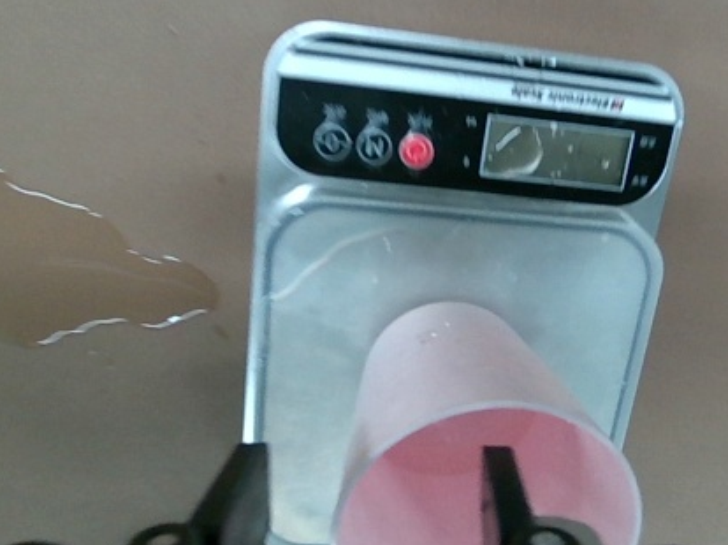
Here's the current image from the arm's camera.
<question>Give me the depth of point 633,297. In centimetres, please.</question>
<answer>24.6 cm</answer>
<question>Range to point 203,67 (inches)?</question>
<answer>9.6 in</answer>
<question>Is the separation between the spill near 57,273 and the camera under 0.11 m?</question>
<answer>no</answer>
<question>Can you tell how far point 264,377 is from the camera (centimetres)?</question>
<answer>25.1 cm</answer>
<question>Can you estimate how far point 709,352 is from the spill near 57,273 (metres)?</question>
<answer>0.276 m</answer>
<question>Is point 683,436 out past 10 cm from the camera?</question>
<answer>yes</answer>
